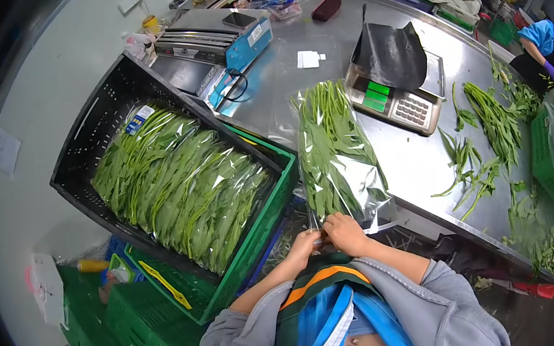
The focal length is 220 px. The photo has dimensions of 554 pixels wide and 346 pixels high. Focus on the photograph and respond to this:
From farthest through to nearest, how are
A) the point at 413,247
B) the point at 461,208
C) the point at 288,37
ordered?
the point at 413,247
the point at 288,37
the point at 461,208

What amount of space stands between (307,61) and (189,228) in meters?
0.737

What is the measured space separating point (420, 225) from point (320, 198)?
2.215 feet

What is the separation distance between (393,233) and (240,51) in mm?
1379

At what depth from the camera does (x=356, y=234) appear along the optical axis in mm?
416

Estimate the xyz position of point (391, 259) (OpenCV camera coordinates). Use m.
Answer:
(0.222, 0.173, 0.359)

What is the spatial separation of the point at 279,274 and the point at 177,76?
2.610 ft

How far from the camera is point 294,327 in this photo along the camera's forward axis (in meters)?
0.224

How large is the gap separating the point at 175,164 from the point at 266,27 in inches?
25.99

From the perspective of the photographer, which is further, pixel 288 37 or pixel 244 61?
pixel 288 37

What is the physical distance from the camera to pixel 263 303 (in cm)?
27.8

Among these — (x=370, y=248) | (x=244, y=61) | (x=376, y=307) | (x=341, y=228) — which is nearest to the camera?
(x=376, y=307)

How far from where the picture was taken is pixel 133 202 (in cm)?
53.0

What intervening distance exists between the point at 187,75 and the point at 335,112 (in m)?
0.575

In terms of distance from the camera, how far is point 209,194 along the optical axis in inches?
23.39

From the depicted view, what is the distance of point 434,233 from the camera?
31.78 inches

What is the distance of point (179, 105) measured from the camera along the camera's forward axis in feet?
1.909

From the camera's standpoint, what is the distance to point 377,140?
637mm

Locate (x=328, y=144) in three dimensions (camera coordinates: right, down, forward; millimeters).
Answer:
(132, -74, 545)

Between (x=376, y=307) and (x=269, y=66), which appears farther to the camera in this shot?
(x=269, y=66)

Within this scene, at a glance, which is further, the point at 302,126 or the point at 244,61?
the point at 244,61

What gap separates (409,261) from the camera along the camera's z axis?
0.343 metres

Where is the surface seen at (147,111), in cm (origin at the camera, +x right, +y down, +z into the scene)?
(-39.3, -18.4, 54.7)
